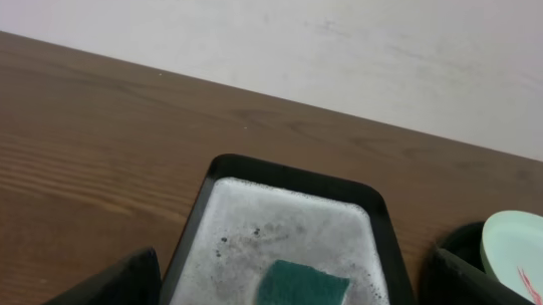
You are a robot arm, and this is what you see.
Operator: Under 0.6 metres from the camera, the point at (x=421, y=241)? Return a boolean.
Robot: true
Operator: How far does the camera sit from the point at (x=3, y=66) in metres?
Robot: I'd say 0.487 metres.
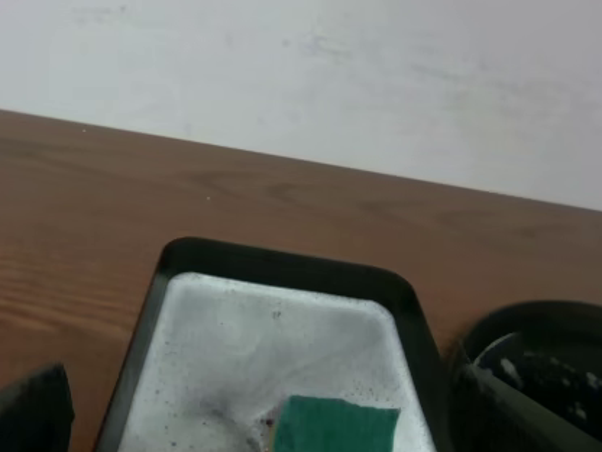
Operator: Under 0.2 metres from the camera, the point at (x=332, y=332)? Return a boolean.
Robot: false
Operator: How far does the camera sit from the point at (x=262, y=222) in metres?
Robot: I'd say 0.472 metres.
